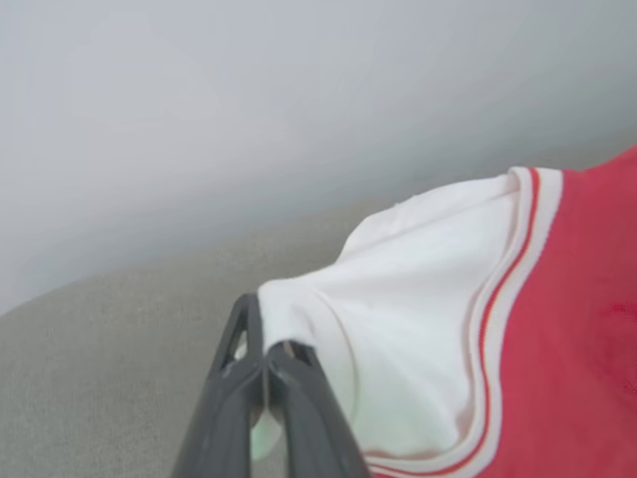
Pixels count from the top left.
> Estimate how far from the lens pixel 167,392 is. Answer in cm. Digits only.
30.7
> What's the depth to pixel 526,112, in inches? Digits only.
20.1
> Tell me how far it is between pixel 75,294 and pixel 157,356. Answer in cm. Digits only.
11.7
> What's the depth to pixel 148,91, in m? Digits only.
0.354
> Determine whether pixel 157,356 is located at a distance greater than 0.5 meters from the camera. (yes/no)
no
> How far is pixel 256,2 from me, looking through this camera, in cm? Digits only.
32.2
